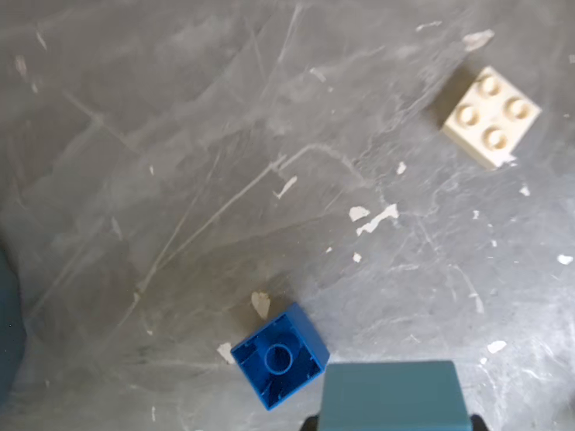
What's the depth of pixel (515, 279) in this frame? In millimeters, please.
175
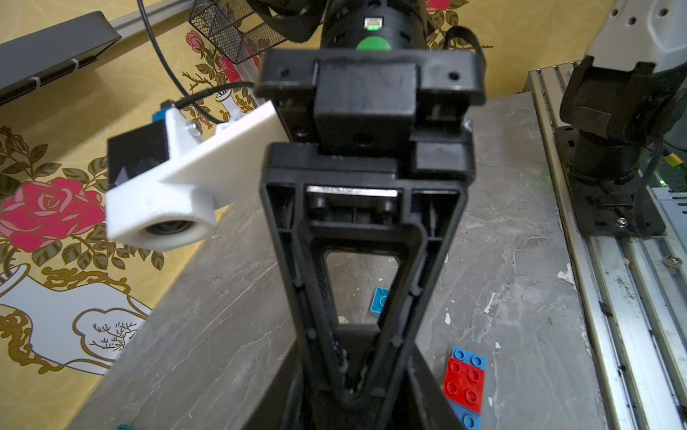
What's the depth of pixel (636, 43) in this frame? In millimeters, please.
215
